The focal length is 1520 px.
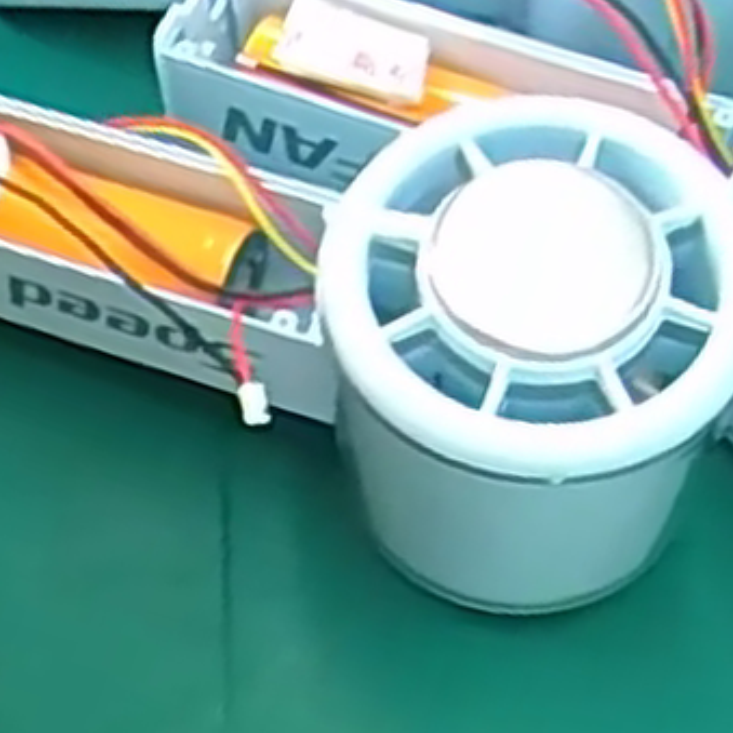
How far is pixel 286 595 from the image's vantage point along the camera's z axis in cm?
23.5

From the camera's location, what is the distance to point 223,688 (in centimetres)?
22.9

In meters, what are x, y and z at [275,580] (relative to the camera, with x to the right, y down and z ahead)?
(-0.014, 0.033, 0.236)

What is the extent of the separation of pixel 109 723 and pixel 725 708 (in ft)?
0.313

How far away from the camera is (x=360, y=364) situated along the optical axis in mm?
194

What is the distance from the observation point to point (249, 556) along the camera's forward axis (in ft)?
0.781

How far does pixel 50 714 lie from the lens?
0.743ft

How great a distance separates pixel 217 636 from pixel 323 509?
2.6 cm

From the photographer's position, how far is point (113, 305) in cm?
22.8

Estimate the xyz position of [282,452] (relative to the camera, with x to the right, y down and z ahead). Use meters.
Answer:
(-0.014, 0.014, 0.244)

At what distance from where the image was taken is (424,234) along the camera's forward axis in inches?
7.96

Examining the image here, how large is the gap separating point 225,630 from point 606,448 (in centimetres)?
7.6

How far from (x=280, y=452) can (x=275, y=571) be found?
0.064 feet

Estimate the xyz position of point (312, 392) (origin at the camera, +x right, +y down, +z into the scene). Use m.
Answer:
(-0.008, 0.004, 0.233)

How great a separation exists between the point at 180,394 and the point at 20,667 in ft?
0.164

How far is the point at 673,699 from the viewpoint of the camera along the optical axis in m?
0.236

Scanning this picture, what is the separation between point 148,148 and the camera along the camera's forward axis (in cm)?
23.3

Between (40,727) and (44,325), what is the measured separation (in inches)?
2.47
